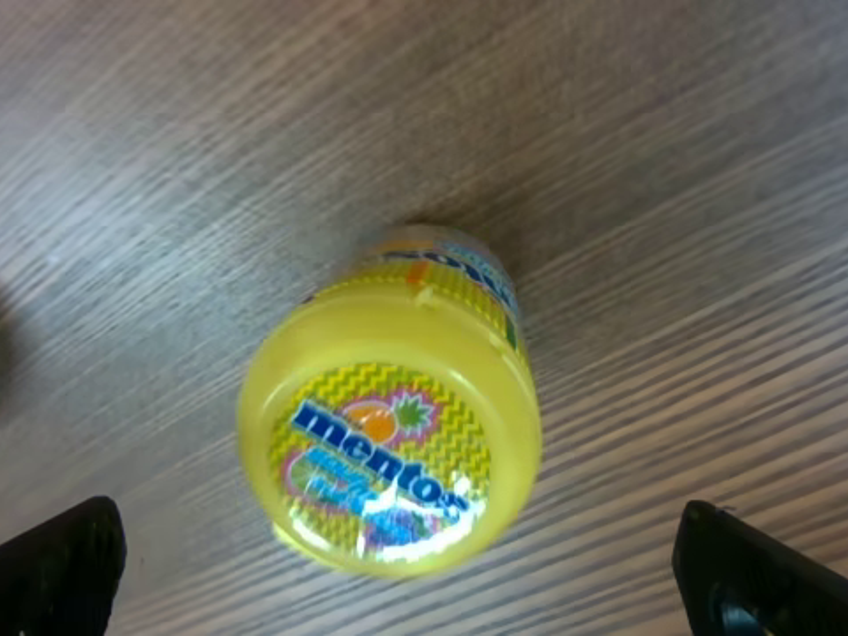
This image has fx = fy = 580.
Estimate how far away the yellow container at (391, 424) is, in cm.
10.5
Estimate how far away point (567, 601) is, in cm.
21.3
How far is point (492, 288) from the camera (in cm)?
12.9
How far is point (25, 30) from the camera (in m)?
0.176
